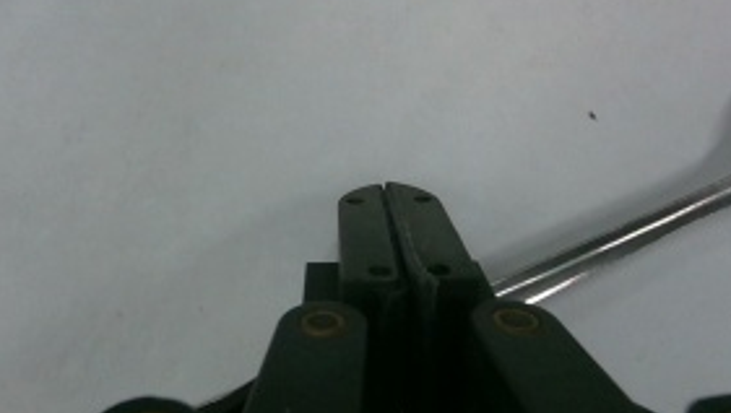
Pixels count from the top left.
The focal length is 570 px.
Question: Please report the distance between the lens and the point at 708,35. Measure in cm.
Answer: 11.8cm

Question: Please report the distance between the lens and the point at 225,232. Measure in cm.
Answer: 10.8cm

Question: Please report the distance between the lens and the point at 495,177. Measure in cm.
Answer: 11.3cm

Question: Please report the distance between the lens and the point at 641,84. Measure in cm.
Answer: 11.7cm

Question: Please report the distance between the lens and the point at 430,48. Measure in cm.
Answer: 11.3cm

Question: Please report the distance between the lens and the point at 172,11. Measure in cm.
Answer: 10.9cm

